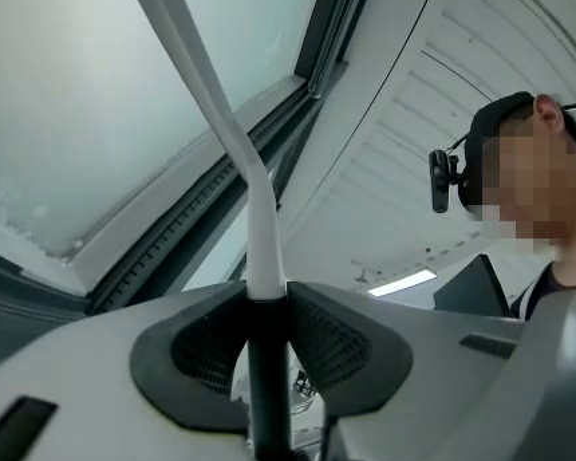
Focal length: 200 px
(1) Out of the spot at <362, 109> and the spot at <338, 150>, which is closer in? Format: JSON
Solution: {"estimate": "spot at <362, 109>"}
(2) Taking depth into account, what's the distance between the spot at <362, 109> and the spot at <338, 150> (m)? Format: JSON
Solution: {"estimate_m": 0.42}
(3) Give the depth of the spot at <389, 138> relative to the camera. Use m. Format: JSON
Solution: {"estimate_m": 1.52}
